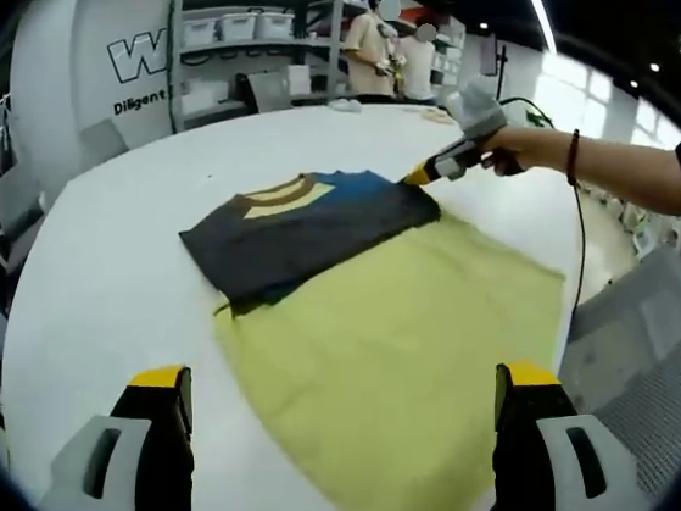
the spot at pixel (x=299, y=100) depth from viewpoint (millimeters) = 2193
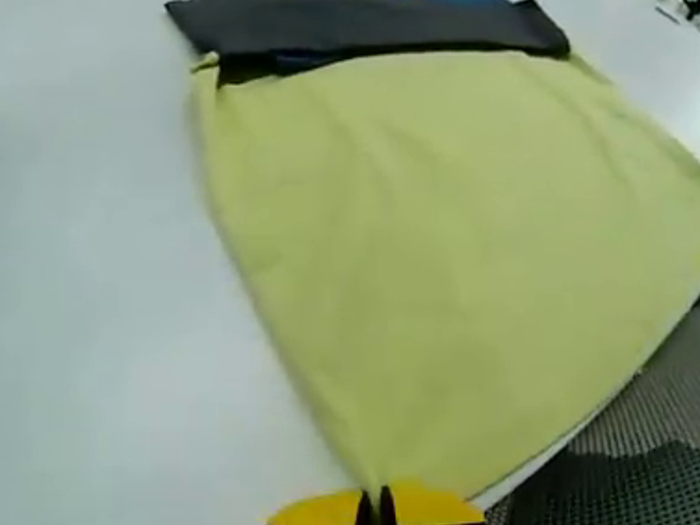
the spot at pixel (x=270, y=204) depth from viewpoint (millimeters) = 172
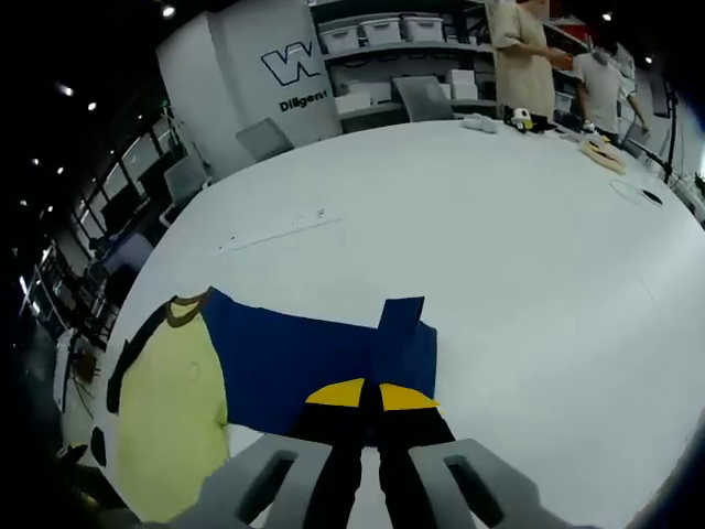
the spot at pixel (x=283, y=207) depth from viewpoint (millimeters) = 453
